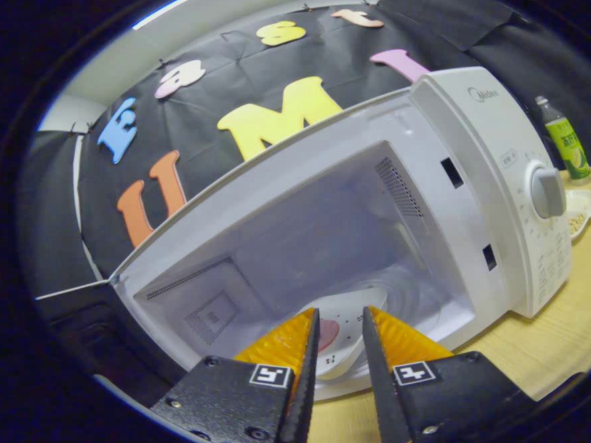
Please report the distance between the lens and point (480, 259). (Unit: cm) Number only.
10.8
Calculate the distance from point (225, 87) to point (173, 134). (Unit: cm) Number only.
22.7
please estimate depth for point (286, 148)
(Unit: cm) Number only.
12.5
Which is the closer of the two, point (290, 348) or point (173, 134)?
point (290, 348)
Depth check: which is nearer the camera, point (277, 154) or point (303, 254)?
point (277, 154)
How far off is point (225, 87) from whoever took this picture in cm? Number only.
52.3
